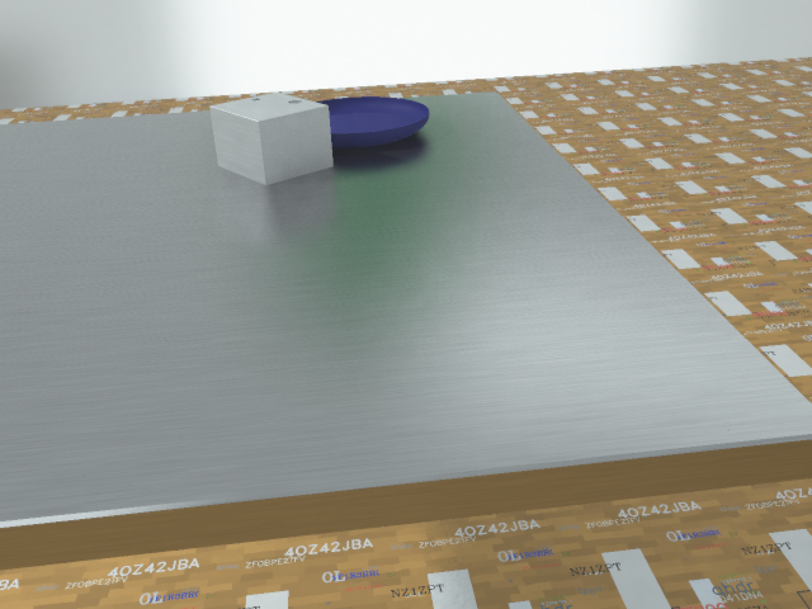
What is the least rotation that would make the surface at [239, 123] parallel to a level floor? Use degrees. 89°
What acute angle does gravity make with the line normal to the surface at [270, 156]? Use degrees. 90°
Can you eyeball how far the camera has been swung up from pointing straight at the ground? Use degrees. 63°
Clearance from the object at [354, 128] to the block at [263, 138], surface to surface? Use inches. 0.5 in
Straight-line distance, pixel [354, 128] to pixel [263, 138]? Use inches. 8.0 in
